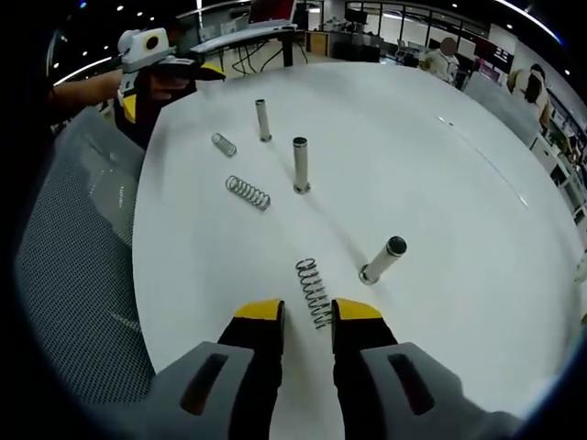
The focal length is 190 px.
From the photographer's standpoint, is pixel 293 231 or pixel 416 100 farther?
pixel 416 100

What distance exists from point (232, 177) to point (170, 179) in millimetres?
102

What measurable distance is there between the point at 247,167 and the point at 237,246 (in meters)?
0.10

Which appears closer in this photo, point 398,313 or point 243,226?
point 398,313

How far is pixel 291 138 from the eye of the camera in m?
0.24

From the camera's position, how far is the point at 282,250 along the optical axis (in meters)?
0.16

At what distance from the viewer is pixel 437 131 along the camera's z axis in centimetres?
27.1

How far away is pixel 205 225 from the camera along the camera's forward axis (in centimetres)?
17.3

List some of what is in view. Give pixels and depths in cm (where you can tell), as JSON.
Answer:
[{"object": "leaning pin", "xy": [383, 261], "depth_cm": 10.7}, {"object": "mesh chair", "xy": [74, 274]}]

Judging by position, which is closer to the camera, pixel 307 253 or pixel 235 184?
pixel 307 253

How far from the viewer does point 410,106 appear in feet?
1.07

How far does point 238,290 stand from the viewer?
13.9cm

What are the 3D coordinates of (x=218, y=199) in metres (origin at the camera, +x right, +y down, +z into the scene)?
(-0.086, -0.017, 0.191)

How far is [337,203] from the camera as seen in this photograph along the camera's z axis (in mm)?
182

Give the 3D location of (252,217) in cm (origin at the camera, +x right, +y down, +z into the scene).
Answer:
(-4.5, 0.2, 17.6)

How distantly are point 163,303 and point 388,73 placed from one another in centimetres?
80.9

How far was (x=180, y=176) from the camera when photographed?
216mm
